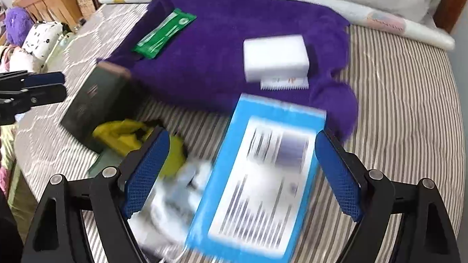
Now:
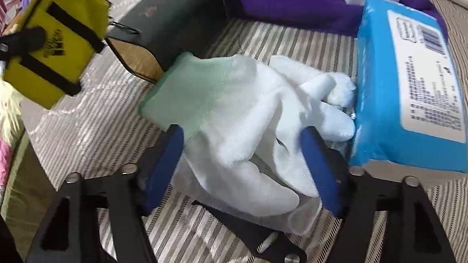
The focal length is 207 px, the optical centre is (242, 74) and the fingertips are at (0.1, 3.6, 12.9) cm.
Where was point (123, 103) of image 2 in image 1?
[82, 163]
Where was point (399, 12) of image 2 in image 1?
[269, 117]
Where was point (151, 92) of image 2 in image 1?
[94, 163]
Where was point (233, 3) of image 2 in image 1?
[144, 88]
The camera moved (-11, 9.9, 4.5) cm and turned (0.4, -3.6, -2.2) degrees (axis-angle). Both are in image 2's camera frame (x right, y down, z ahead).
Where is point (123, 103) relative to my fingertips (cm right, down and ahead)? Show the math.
Match in image 1: (82, 163)
Lens distortion: too large to triangulate
Depth by eye ≈ 19.5 cm
Right of the camera ≈ -12.8 cm
Down from the camera ≈ 3.1 cm
Offset = (right, down, depth) − fingertips = (-12.8, 3.1, 19.5) − (0.1, 3.6, 12.9) = (-12.9, -0.5, 6.6) cm
Would closing now pinch that exact spot? no
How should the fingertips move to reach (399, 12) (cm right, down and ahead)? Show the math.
Match in image 1: (269, 117)
Lens distortion: too large to triangulate
Depth by eye ≈ 14.1 cm
Right of the camera ≈ 14.3 cm
Down from the camera ≈ -5.7 cm
Offset = (right, down, depth) − fingertips = (14.3, -5.7, 14.1) − (0.1, 3.6, 12.9) = (14.2, -9.3, 1.2) cm
Would closing now pinch that exact spot? no
